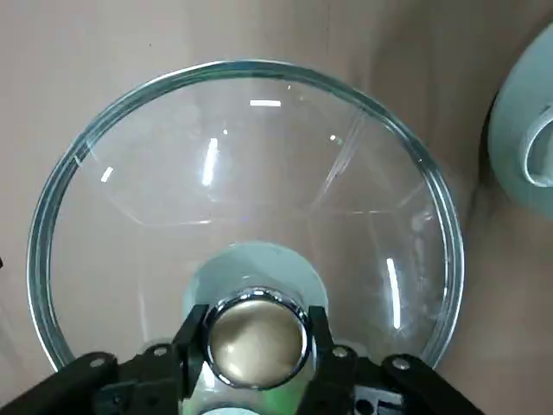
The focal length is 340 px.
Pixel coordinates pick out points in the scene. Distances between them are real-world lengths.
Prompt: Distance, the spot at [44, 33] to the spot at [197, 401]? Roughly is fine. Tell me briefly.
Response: It's about 58 centimetres.

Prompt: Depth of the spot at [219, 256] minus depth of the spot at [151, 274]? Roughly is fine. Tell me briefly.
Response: That's about -30 centimetres.

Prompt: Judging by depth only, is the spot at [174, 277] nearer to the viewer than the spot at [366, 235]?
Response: No

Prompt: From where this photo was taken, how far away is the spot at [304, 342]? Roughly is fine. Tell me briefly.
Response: I'd say 13 centimetres.

